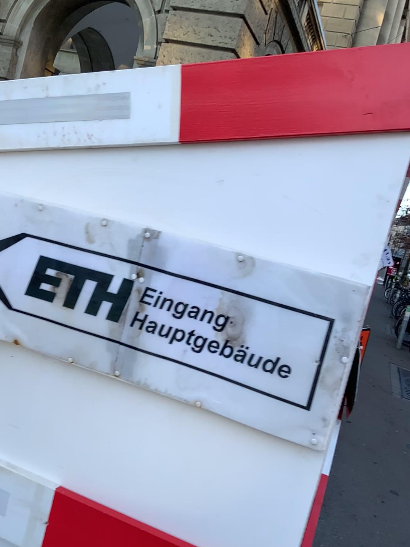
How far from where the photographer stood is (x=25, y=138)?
1053mm

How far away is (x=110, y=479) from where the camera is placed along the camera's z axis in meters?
1.05

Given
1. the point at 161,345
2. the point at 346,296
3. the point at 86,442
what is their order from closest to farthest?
the point at 346,296, the point at 161,345, the point at 86,442

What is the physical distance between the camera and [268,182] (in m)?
0.94

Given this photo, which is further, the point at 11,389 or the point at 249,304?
the point at 11,389

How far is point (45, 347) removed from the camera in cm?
105

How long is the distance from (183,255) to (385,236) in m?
0.36

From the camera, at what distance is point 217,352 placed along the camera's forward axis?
0.95 metres

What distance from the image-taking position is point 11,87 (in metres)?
1.06

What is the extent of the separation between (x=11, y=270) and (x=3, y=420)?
1.09 feet

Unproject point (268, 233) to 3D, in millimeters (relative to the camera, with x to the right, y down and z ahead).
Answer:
(117, -73, 947)

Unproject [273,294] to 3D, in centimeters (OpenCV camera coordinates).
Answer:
(12, 4, 91)

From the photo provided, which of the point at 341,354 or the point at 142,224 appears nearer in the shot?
the point at 341,354

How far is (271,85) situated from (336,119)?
13 centimetres

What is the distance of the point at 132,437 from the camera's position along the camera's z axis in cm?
103

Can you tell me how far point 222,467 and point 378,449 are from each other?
4.31 metres

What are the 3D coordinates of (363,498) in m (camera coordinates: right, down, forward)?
(1.16, 1.64, 3.86)

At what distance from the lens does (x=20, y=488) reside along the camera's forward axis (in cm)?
109

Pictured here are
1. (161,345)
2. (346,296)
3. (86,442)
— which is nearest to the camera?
(346,296)

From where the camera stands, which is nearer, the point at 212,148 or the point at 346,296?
the point at 346,296

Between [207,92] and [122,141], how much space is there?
19 cm

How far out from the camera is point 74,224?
1.00 metres

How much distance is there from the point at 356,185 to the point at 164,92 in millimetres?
399
